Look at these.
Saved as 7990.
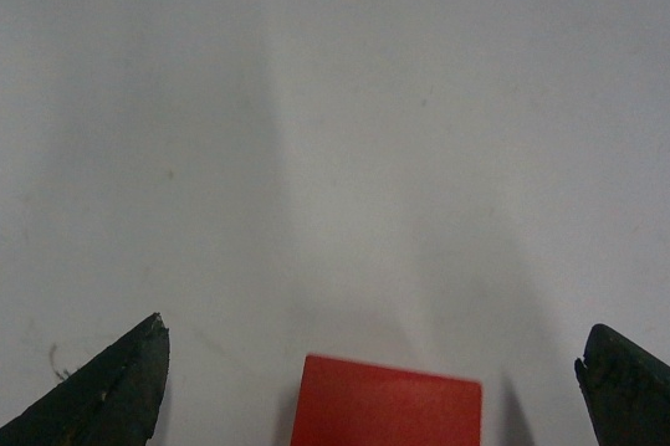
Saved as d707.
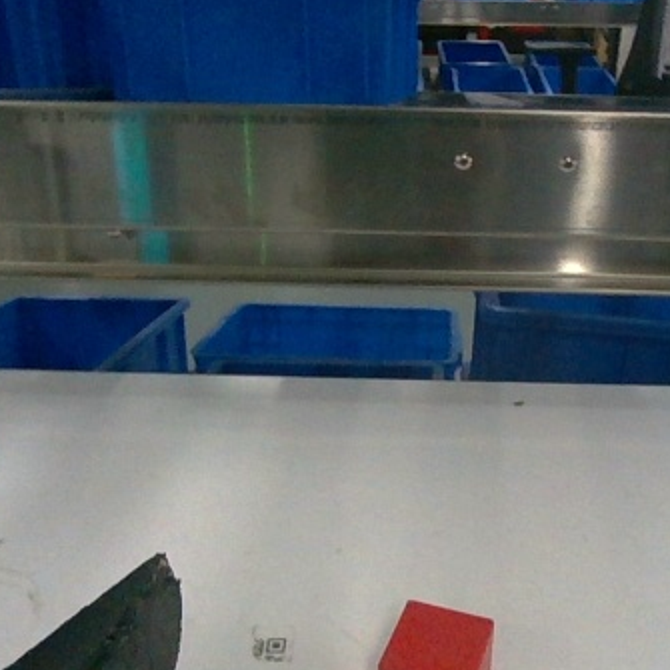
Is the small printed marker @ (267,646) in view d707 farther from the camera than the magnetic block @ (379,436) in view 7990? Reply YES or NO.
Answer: YES
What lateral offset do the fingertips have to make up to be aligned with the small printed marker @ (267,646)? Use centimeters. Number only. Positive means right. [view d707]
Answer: -8
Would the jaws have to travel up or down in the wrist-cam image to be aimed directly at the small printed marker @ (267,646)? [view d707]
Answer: down
